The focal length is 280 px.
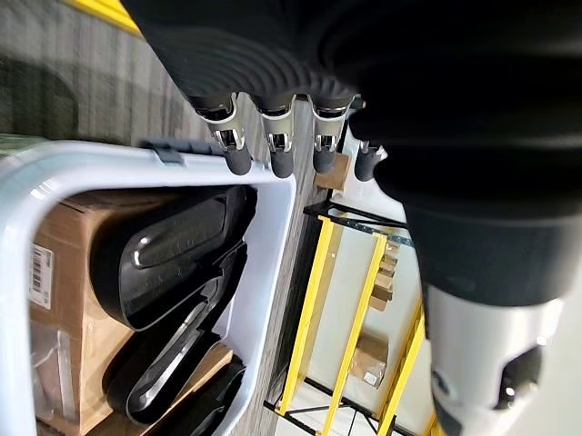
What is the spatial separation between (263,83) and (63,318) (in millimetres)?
246

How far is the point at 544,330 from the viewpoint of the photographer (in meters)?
0.062

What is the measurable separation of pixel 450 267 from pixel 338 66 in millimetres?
50

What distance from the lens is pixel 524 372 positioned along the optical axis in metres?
0.067

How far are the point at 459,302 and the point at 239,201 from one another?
1.170 feet

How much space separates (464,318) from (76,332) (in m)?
0.272

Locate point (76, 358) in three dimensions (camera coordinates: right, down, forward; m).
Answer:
(-0.181, 0.103, 0.235)

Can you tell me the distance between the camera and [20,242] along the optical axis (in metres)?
0.137

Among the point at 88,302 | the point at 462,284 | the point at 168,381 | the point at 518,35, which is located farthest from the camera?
the point at 168,381

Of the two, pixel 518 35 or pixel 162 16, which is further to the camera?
pixel 162 16

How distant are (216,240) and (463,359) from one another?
1.061 ft

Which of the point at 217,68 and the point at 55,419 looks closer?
the point at 217,68

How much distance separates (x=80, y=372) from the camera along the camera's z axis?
0.241 metres

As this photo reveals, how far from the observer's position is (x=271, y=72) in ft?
0.264

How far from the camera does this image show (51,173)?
0.484 feet

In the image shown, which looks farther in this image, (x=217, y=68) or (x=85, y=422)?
(x=85, y=422)

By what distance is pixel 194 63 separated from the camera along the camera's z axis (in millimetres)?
81

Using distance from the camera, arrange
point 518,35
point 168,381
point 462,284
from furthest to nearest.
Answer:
point 168,381, point 462,284, point 518,35

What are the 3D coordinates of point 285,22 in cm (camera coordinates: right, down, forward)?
(-0.3, -4.6, 6.2)

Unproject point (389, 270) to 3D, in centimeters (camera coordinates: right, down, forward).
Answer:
(46.3, 18.2, 142.0)

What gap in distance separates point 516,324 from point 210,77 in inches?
4.04

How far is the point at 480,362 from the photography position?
6.7cm

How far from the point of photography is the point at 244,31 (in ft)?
0.215
